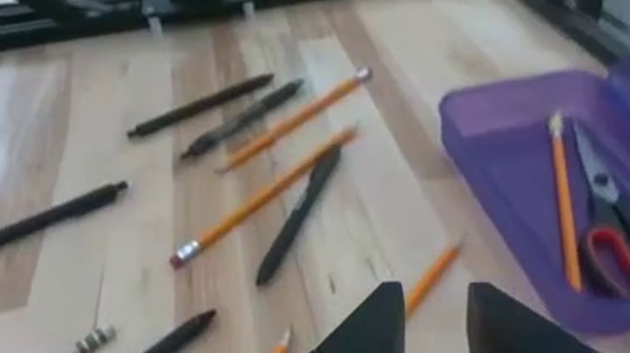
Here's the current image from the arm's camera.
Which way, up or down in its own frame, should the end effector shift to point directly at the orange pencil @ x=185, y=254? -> Down
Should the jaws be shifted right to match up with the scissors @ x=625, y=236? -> Yep
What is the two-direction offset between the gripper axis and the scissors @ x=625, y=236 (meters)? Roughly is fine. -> Right 0.14 meters / down 0.08 meters
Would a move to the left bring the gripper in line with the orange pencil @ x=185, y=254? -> Yep
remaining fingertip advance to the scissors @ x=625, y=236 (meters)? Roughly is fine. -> 0.22 meters
